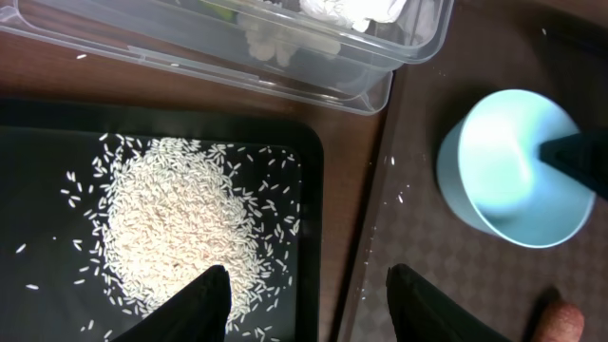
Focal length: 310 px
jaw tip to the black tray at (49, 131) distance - 24 cm
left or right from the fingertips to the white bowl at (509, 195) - right
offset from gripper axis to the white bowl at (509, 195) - 18 cm to the right; 7 cm down
